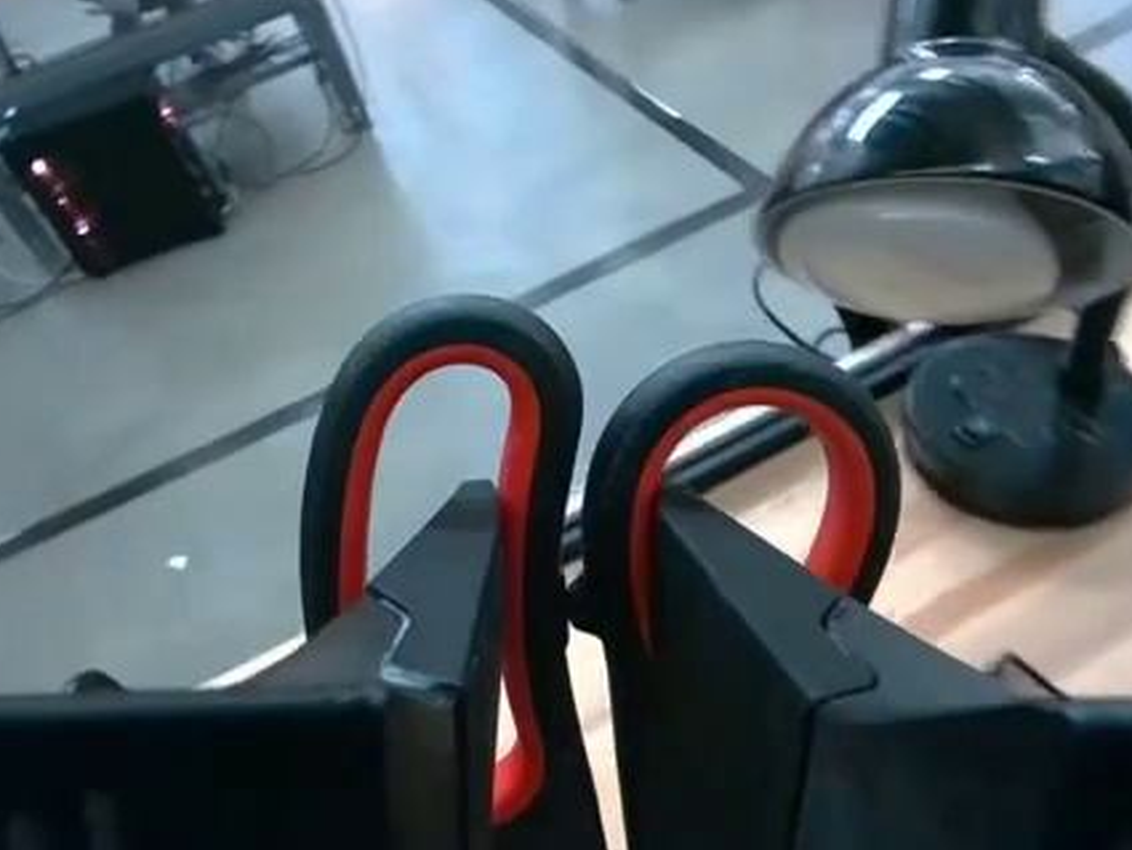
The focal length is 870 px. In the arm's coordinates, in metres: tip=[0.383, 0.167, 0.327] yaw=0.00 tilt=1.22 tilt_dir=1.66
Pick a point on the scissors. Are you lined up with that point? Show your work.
Scissors: at (454, 331)
Spot straight below the gripper: (596, 531)
Offset right in the image ≈ -0.010 m
Offset up in the image ≈ 0.006 m
Image right, in the arm's axes = (cos(yaw), sin(yaw)) = (cos(0.00), sin(0.00)) = (1.000, 0.000)
Image up, in the arm's axes = (-sin(yaw), cos(yaw)) = (0.000, 1.000)
Move = offset right · image right + offset up · image up = -0.010 · (1.000, 0.000) + 0.006 · (0.000, 1.000) = (-0.010, 0.006) m
Target = tip + move = (0.383, 0.167) + (-0.010, 0.006) = (0.373, 0.173) m
Length of the move = √((-0.010)² + 0.006²) = 0.012 m
Lined up (within 0.02 m)? 0.012 < 0.02, so yes
